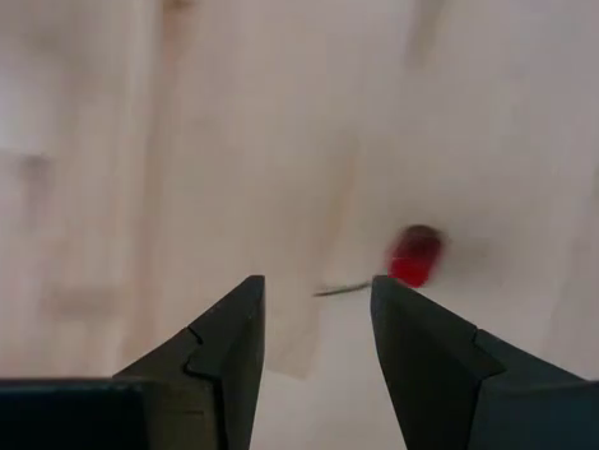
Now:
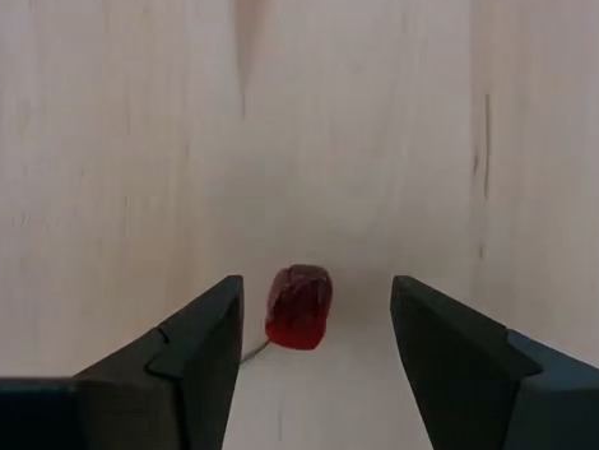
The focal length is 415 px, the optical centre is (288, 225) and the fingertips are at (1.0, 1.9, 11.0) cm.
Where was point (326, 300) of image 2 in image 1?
[435, 252]
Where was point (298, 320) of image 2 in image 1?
[408, 266]
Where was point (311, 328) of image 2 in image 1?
[418, 272]
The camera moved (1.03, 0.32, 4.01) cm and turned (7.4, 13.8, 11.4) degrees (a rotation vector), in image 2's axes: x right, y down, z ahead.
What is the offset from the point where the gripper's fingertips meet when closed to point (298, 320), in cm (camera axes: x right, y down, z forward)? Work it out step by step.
Same point in image 1: (408, 266)
Lens distortion: small, but the parallax is too slight for a reliable depth
Depth by eye ≈ 11.7 cm
Right of the camera = (x - centre x) · depth / focal length = (298 - 288) · 11.7 / 415 = 0.3 cm
Down from the camera = (y - centre y) · depth / focal length = (320 - 225) · 11.7 / 415 = 2.7 cm
Offset = (right, down, depth) - fingertips = (0.3, 2.7, 11.7) - (1.0, 1.9, 11.0) = (-0.7, 0.8, 0.7) cm
Between the fingers? yes
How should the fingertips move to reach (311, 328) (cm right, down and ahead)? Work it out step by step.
Same point in image 1: (418, 272)
Lens distortion: small, but the parallax is too slight for a reliable depth
Depth by eye ≈ 11.7 cm
Right of the camera = (x - centre x) · depth / focal length = (311 - 288) · 11.7 / 415 = 0.6 cm
Down from the camera = (y - centre y) · depth / focal length = (328 - 225) · 11.7 / 415 = 2.9 cm
Offset = (right, down, depth) - fingertips = (0.6, 2.9, 11.7) - (1.0, 1.9, 11.0) = (-0.4, 1.0, 0.7) cm
Between the fingers? maybe
